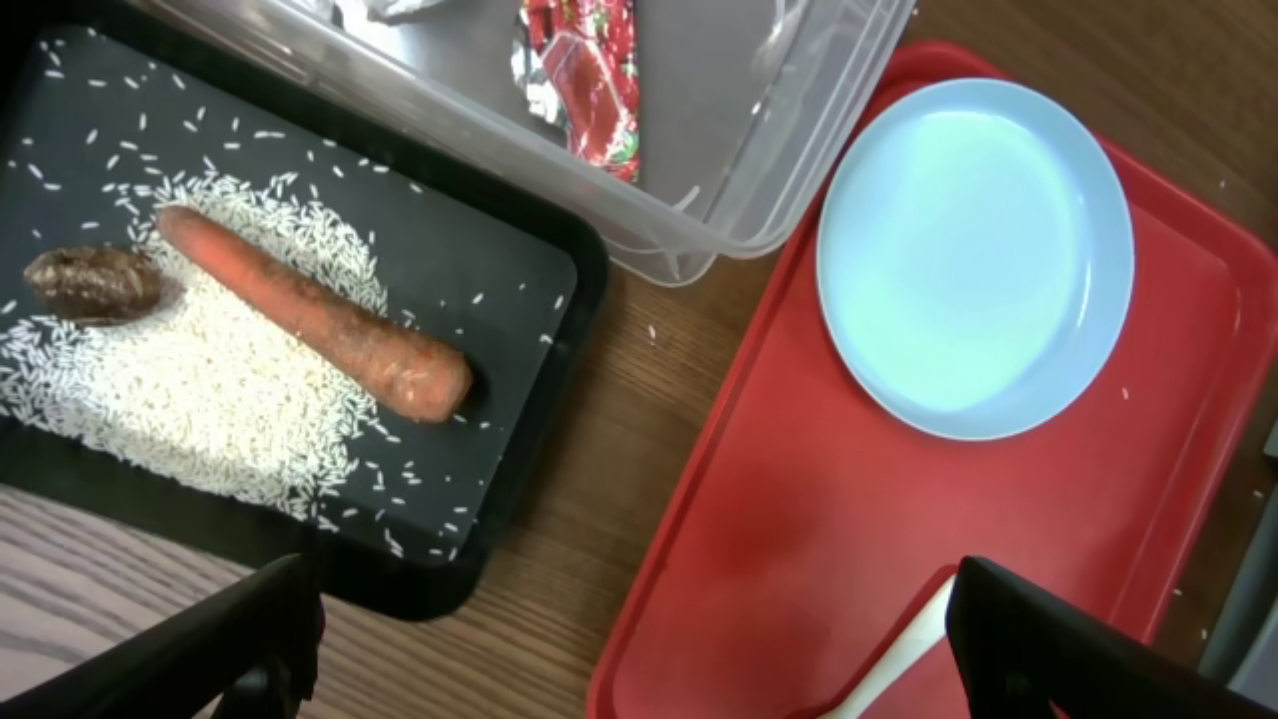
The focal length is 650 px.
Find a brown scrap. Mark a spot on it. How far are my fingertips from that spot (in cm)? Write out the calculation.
Where the fingertips would meet: pixel (633, 590), depth ≈ 9.5 cm
Brown scrap: pixel (90, 284), depth ≈ 24.8 cm
Ahead = object depth - fingertip depth = 24.8 - 9.5 = 15.3 cm
Right of the fingertips ≈ -21.1 cm
Down from the fingertips ≈ -6.3 cm
Total distance = sqrt(ahead^2 + right^2 + down^2) = sqrt(15.3^2 + (-21.1)^2 + (-6.3)^2) = 26.8 cm
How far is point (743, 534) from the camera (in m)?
0.335
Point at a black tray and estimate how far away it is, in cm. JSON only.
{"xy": [508, 508], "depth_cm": 29.9}
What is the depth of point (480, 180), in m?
0.284
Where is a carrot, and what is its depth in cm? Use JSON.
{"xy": [320, 318], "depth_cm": 26.7}
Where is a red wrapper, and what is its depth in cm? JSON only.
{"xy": [590, 72], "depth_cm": 29.4}
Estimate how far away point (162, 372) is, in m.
0.279
